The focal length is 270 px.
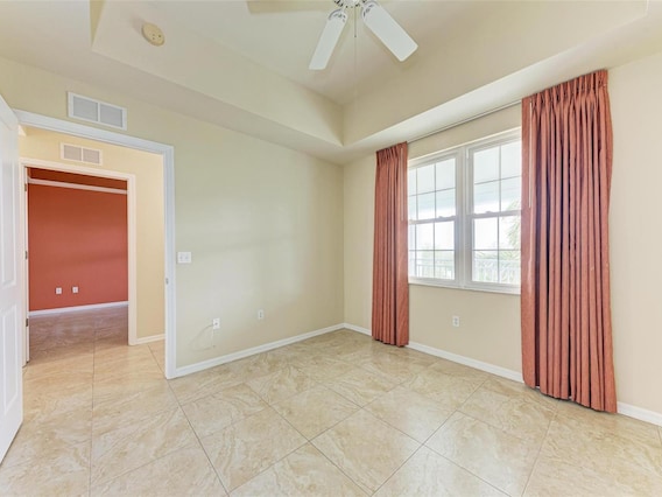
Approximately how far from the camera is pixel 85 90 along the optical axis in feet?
7.45

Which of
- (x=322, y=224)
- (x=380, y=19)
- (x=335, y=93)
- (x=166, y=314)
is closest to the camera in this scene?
(x=380, y=19)

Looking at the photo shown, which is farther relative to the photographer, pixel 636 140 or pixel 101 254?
pixel 101 254

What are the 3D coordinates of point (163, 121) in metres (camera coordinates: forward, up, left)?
(2.67, 1.23, 1.62)

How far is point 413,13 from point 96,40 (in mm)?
2311

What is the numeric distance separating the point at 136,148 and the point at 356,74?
7.61 feet

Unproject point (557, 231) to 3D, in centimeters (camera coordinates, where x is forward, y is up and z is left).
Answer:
(218, 14, -184)

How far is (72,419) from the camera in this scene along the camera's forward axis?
2.02 metres

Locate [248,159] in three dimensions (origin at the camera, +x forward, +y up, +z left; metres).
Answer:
(3.26, 1.06, 0.97)

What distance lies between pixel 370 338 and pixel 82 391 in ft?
9.97

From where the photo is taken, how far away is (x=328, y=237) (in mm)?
4134

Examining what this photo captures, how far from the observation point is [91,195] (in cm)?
590

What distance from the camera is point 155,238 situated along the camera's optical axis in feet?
12.4

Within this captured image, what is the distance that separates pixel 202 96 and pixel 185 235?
1312 millimetres

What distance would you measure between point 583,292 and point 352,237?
270cm

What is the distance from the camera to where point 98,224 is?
5969 millimetres

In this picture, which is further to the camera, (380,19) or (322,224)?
(322,224)

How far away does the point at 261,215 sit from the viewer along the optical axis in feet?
11.1

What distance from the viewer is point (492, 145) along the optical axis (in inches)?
107

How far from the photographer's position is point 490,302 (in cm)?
271

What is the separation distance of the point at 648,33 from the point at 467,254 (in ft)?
6.40

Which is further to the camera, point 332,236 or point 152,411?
point 332,236

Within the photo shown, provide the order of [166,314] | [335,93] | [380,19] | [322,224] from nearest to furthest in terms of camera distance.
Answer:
[380,19] → [166,314] → [335,93] → [322,224]
